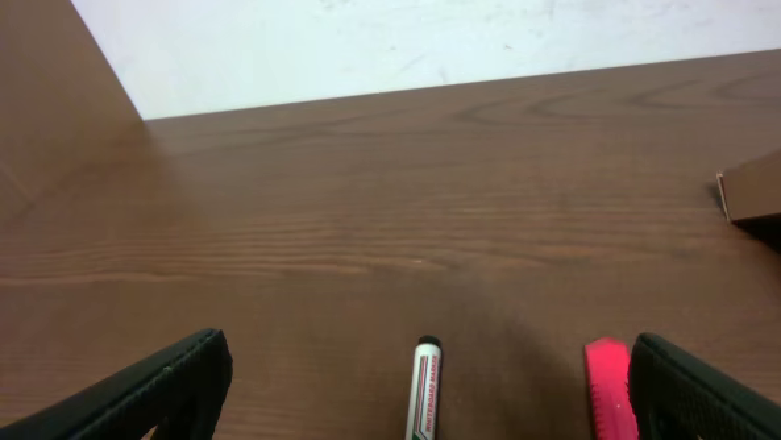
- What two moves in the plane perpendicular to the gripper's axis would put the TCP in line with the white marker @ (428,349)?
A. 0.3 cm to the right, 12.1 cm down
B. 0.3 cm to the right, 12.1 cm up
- A
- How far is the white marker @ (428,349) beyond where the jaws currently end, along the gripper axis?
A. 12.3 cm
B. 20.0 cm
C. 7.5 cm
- A
